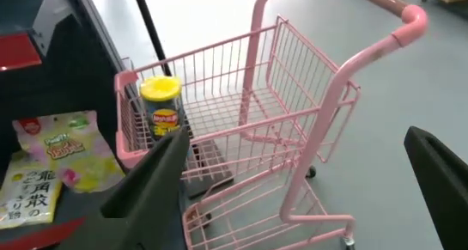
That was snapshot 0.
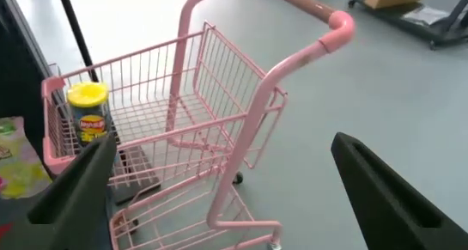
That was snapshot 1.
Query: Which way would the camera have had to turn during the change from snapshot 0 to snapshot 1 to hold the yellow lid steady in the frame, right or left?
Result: Left
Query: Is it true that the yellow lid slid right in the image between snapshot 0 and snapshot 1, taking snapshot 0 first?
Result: No
